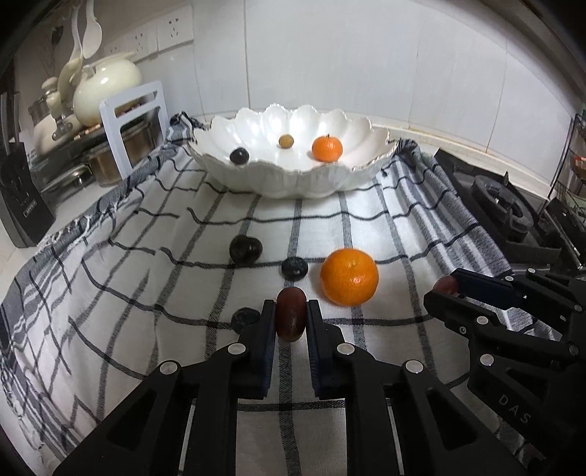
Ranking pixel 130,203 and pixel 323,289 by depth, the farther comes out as pixel 130,203.
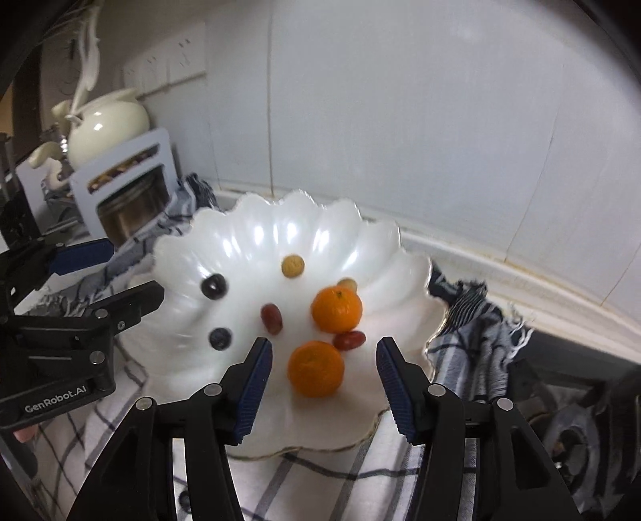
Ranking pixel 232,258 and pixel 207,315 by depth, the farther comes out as pixel 232,258.
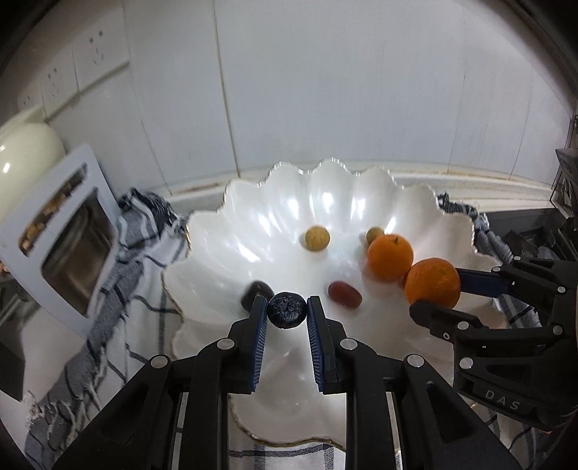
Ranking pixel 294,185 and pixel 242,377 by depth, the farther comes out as pixel 294,185.
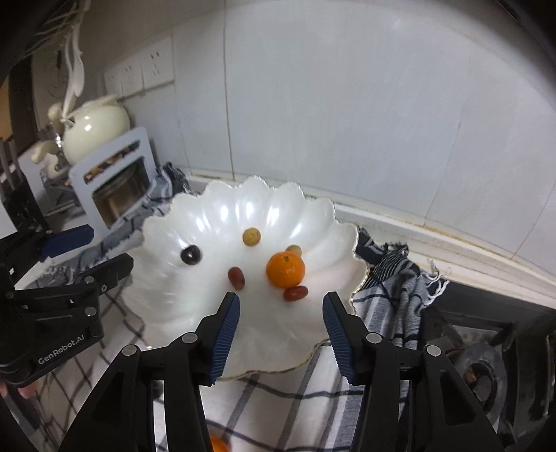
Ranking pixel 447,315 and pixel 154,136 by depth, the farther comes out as pixel 154,136.
